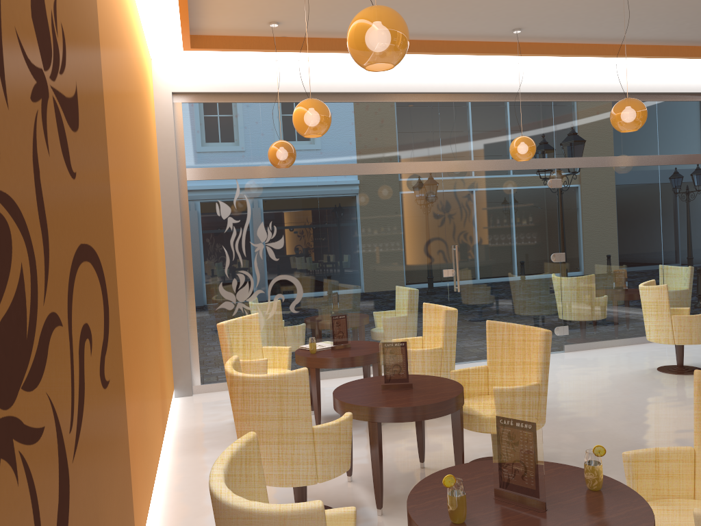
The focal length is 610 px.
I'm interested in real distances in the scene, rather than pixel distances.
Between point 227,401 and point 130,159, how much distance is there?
3.49 meters

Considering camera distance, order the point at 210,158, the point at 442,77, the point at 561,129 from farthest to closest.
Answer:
the point at 561,129
the point at 442,77
the point at 210,158

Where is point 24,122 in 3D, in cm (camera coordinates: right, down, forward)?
(-85, -36, 157)

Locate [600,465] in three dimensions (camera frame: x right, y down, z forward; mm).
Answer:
(950, 768, 2305)

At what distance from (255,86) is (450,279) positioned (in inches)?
134

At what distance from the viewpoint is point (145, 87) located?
18.8 feet

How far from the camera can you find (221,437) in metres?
5.44

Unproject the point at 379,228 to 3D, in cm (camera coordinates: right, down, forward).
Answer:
(37, -43, 763)

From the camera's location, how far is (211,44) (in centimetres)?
659

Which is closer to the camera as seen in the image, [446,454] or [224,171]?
[446,454]

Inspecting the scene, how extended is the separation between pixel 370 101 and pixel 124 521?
231 inches

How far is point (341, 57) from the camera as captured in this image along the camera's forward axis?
7229mm

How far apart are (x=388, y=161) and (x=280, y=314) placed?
2333mm

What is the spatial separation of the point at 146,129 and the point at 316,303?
2.97 m

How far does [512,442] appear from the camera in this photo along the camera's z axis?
2.25m

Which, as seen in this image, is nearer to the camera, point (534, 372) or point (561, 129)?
point (534, 372)

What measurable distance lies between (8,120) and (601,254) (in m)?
8.16

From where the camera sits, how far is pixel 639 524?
6.68 feet

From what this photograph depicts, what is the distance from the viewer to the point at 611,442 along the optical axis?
4.75 metres

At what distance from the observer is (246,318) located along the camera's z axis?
20.0 feet

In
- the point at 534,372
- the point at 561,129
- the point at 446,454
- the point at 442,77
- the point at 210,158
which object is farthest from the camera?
the point at 561,129

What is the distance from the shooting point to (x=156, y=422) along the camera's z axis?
15.1 ft
